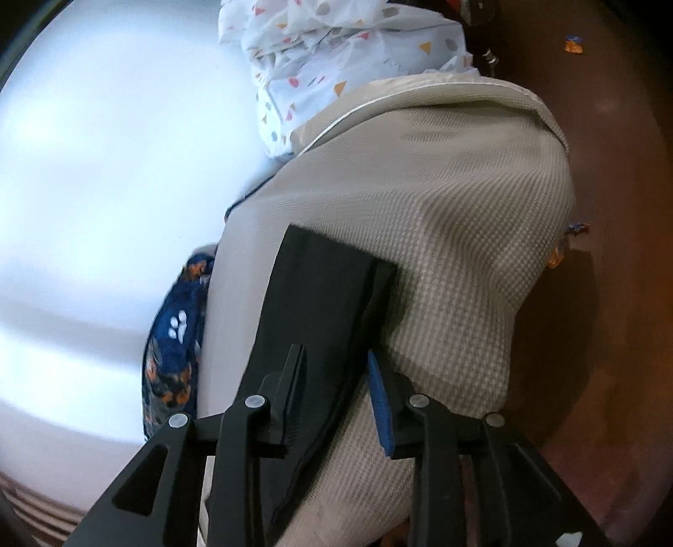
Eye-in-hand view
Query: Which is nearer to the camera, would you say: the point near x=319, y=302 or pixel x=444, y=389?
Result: pixel x=444, y=389
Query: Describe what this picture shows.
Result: A dark two-fingered gripper is held over a black folded cloth on beige textured fabric, with a patterned white cloth, a shiny white surface and a reddish-brown floor around it.
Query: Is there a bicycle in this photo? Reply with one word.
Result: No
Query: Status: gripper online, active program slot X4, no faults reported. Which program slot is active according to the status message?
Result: The active program slot is X4.
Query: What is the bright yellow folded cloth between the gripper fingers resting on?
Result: The folded cloth is black, not yellow.
